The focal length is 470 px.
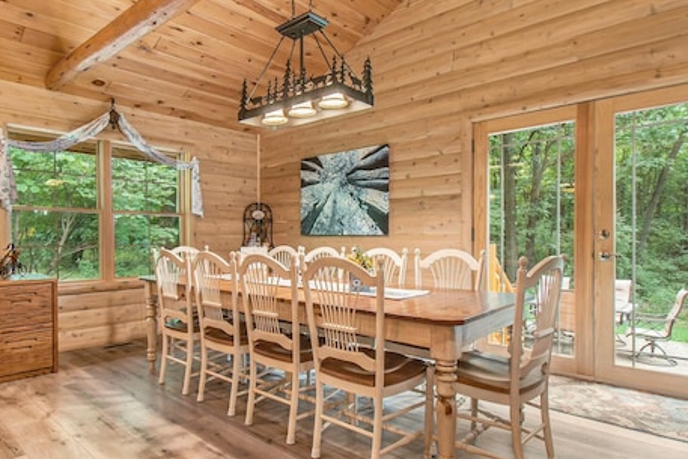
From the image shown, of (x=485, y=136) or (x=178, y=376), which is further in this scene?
(x=485, y=136)

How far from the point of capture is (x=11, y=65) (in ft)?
13.0

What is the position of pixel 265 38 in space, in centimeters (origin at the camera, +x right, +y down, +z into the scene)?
(-80, -193, 476)

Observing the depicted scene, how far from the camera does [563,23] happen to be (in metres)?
3.85

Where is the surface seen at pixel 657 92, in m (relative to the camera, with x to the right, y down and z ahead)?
(2.20, -0.96, 3.49)

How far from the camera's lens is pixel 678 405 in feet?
10.5

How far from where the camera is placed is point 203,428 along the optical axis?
2657 mm

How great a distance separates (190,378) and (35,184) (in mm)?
2564

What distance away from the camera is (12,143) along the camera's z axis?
4001 mm

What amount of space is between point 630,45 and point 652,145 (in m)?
0.74

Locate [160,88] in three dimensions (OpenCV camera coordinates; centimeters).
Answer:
(-195, -149, 488)

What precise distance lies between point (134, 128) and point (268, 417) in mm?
3584

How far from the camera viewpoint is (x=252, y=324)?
2.77 m

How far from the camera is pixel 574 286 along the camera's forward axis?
3807 millimetres

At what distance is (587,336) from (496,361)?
5.71 feet

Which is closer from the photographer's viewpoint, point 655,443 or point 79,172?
point 655,443

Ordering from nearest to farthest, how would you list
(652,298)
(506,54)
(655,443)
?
1. (655,443)
2. (652,298)
3. (506,54)

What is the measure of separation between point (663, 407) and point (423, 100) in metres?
3.13

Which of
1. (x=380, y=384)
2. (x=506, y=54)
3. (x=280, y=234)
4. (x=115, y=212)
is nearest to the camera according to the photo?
(x=380, y=384)

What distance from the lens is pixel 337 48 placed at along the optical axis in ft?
17.2

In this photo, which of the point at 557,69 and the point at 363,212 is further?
the point at 363,212

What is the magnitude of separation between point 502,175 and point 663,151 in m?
1.15

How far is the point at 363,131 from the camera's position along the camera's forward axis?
512 centimetres
